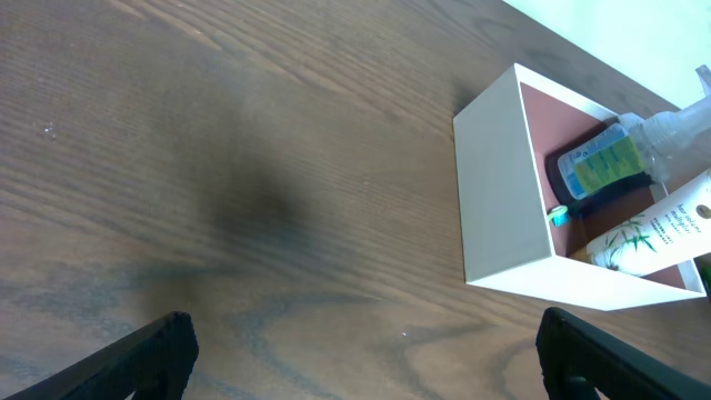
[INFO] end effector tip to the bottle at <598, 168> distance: 15.1 inches
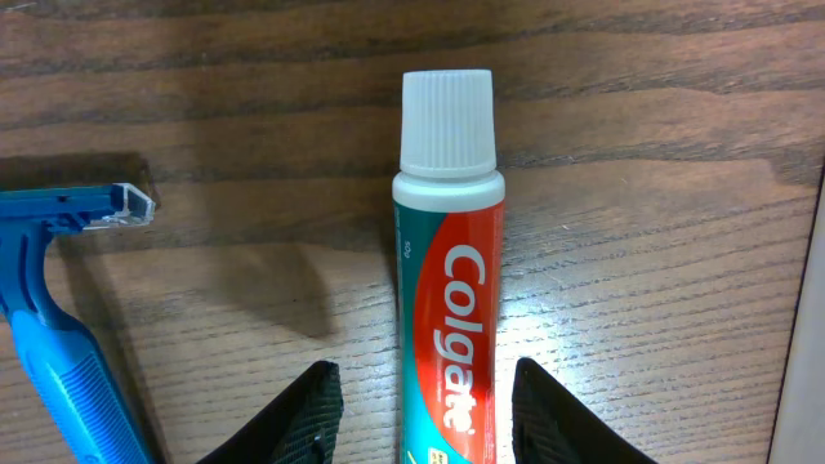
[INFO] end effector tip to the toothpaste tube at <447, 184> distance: 1.9 inches
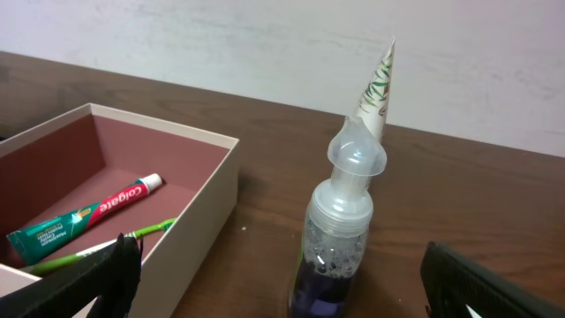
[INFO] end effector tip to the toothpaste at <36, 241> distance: 11.2 inches
